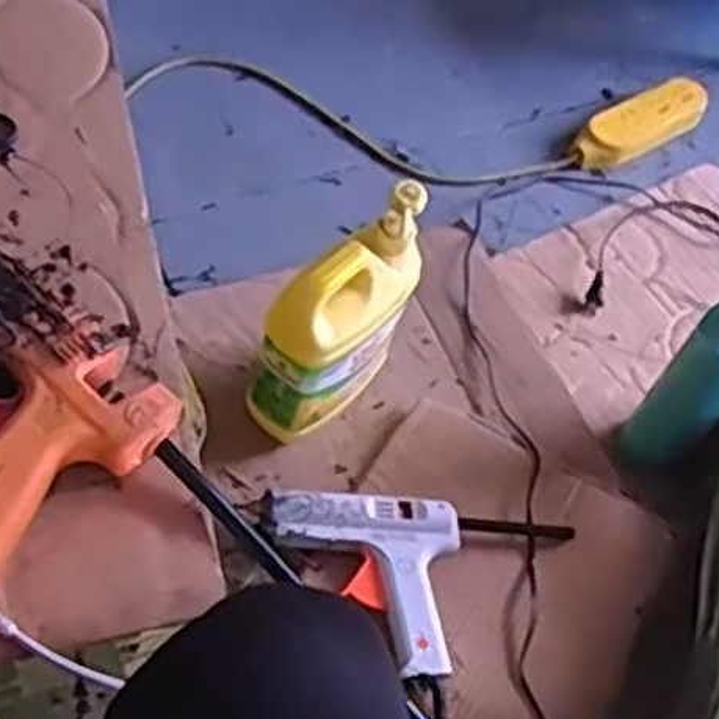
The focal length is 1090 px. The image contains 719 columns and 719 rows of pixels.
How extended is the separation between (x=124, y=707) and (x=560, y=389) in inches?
27.82

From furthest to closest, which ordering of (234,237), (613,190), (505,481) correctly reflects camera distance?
(613,190) > (234,237) > (505,481)

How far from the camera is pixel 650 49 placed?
142.1 cm

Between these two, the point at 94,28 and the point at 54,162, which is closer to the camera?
the point at 54,162

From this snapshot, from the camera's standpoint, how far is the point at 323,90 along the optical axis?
1.316 metres

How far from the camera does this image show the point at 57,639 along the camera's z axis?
536 millimetres

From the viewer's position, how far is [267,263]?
1.152 meters

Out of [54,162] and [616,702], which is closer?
[54,162]

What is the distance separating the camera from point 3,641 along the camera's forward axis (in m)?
0.529

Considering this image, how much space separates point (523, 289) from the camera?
117.9 centimetres

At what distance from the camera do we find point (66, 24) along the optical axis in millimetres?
776

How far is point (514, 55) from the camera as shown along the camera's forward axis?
1.389 metres

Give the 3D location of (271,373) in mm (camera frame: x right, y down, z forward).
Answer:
(-74, 12, 914)

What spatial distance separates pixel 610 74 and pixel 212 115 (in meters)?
0.501

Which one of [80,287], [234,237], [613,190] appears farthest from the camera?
[613,190]

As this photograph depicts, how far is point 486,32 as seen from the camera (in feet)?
4.607

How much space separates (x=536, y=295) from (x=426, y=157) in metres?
0.225

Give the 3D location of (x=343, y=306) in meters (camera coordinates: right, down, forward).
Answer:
(-0.013, -0.042, 0.878)

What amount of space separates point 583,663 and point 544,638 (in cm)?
3.7

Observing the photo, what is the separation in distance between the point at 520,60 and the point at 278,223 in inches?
16.28

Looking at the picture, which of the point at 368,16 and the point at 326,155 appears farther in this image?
the point at 368,16

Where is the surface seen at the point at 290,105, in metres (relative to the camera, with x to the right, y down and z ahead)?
(-0.082, -0.295, 1.283)

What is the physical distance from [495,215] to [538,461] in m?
0.330
